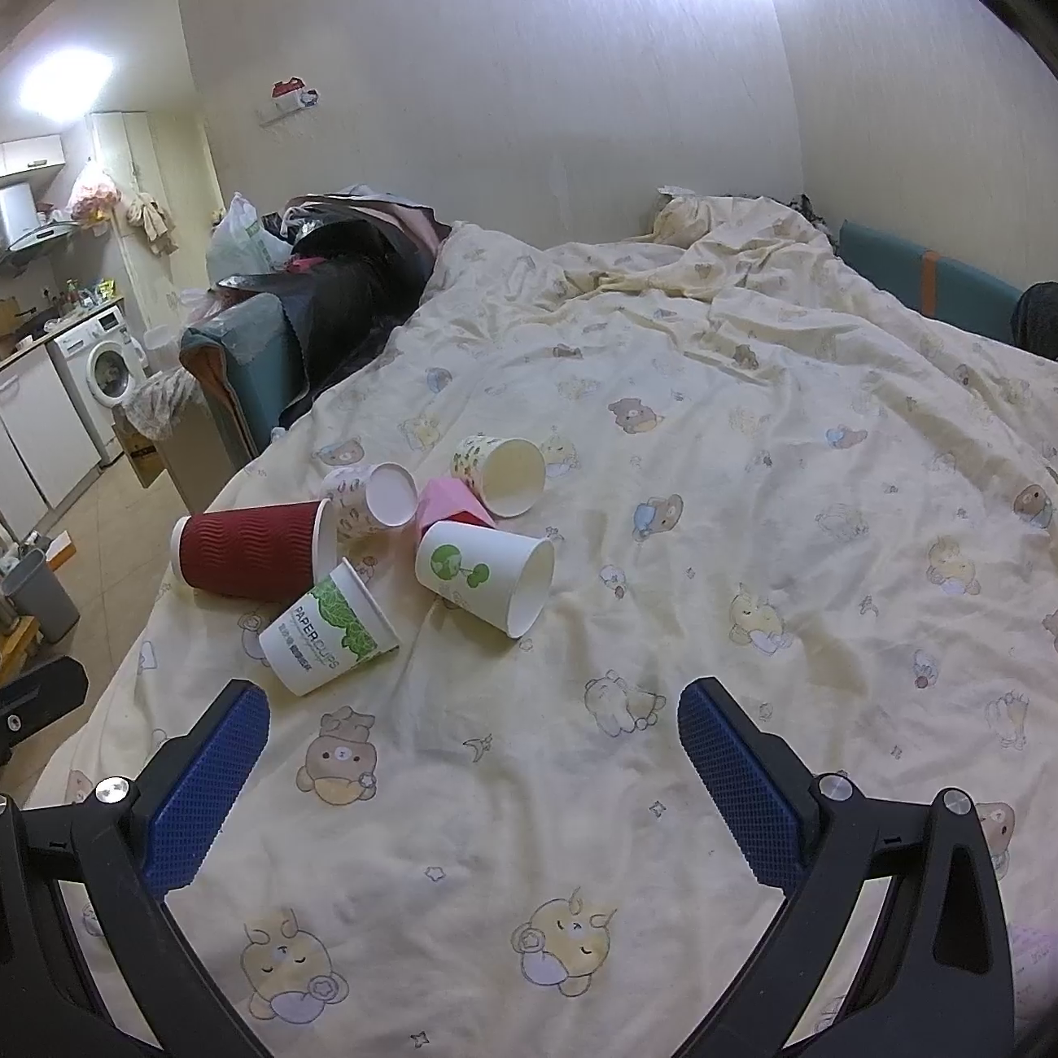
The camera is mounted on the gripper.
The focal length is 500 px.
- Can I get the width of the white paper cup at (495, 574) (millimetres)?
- roughly 58mm
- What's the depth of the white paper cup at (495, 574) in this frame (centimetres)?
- roughly 31.9cm
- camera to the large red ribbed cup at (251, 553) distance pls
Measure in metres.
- roughly 0.349m
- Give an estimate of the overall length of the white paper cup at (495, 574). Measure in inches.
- roughly 3.8in
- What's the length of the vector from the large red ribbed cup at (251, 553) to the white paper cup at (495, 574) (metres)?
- roughly 0.183m
